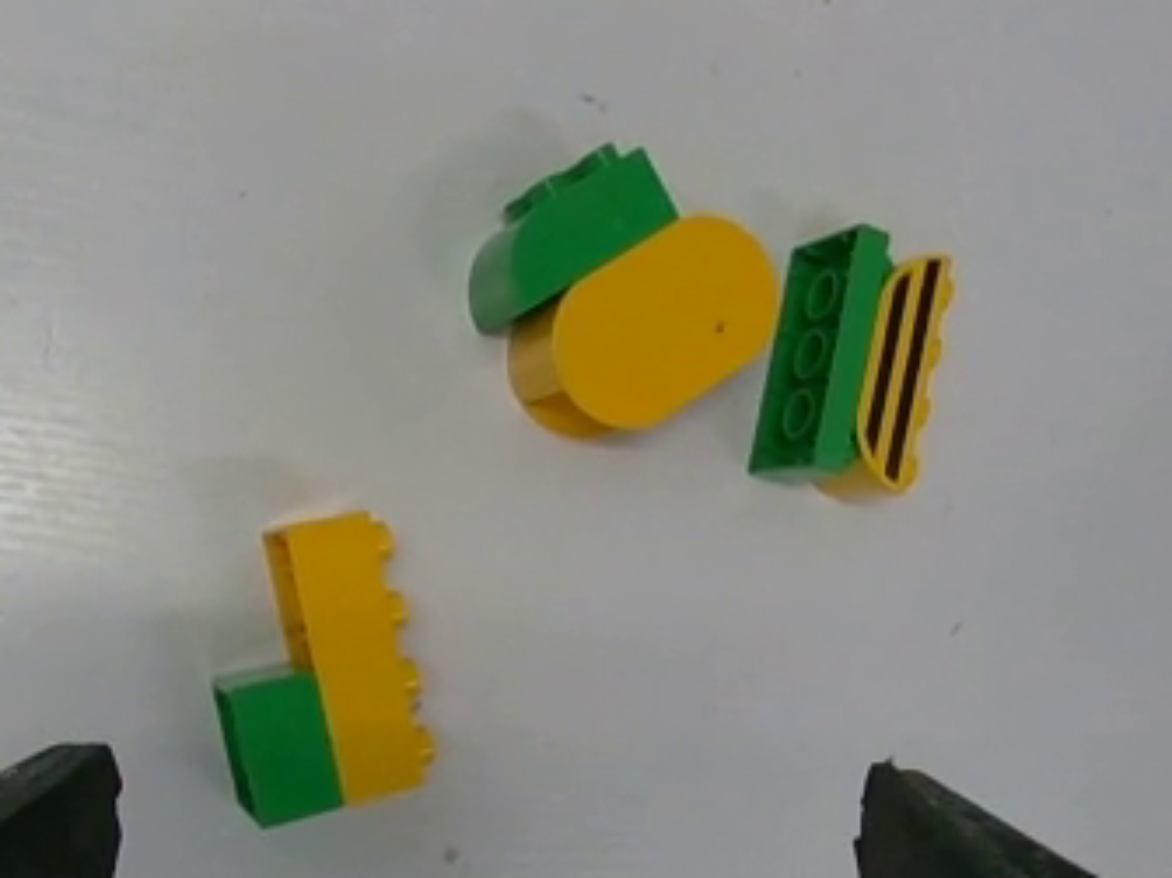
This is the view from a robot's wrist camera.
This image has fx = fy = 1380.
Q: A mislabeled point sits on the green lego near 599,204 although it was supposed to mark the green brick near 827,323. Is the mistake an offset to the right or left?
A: left
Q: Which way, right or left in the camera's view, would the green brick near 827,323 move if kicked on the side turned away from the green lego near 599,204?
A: left
